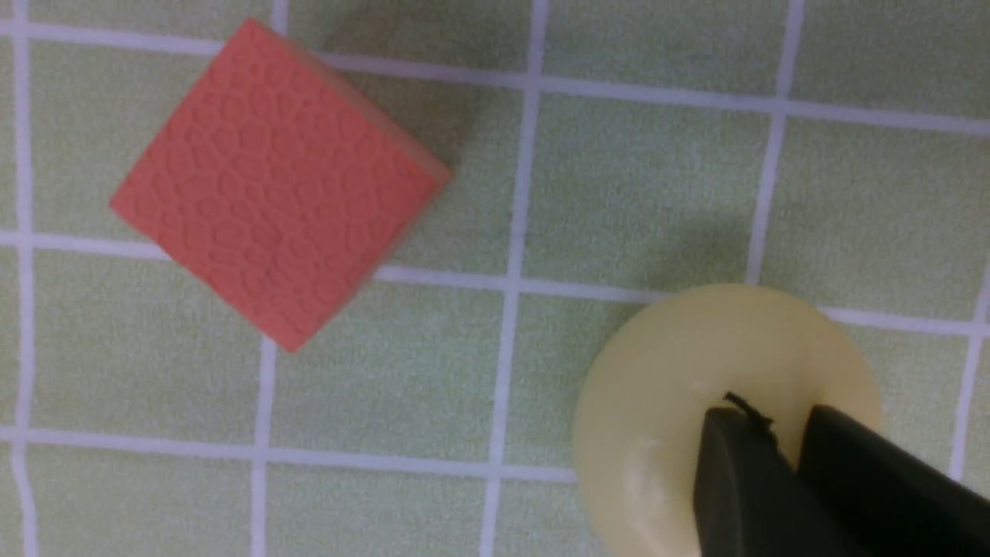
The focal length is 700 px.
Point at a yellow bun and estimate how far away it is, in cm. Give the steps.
Pixel: (730, 337)
Edges: (581, 494), (831, 321)
Size in the image = sqrt((831 - 581)^2 + (494 - 321)^2) = 304 px
True size: about 5.2 cm
Depth = focal length * true size / size in the image = 700 * 5.2 / 304 = 12.0 cm
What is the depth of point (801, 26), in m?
0.134
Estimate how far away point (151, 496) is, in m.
0.144
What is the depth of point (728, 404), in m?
0.110
